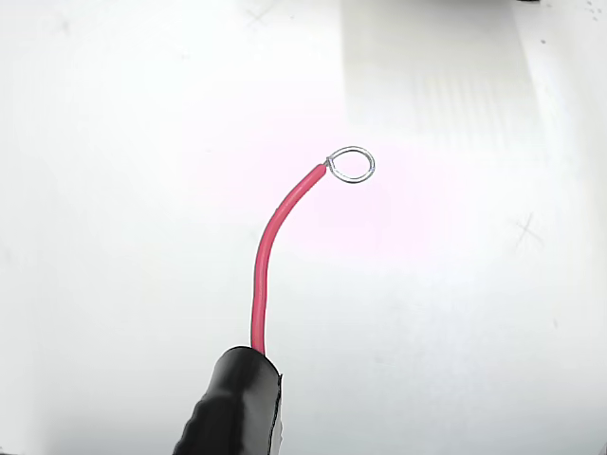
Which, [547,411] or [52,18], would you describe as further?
[52,18]

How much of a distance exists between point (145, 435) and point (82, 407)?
0.028m

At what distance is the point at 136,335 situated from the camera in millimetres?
239

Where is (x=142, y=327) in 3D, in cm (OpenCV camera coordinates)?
(-6.8, 3.7, 24.0)

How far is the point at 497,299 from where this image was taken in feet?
0.802

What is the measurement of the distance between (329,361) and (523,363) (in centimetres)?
7.4

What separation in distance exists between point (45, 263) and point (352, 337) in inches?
5.12

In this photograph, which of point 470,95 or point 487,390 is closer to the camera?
point 487,390

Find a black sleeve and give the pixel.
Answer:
(231,408)

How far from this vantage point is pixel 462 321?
24.1 cm

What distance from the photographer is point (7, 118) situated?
0.283 metres

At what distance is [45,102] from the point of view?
0.287 meters

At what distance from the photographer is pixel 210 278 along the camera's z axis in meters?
0.249

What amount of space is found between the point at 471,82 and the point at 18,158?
214 millimetres

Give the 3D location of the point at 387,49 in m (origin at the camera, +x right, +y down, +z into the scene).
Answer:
(0.031, -0.085, 0.297)

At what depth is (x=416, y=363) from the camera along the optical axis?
0.768 feet

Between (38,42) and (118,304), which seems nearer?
(118,304)

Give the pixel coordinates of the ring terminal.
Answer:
(351,164)

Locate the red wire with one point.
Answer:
(265,251)

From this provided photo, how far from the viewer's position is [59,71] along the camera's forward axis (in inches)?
11.61
